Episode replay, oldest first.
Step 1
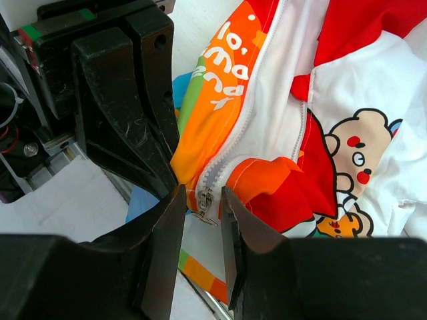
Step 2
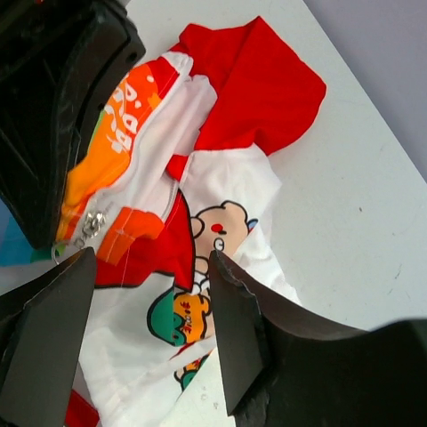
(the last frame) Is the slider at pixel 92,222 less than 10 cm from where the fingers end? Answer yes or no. yes
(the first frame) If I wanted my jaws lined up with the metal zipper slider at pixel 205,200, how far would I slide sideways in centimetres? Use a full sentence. To line the gripper up with the metal zipper slider at pixel 205,200, it needs to move 0.1 cm to the right.
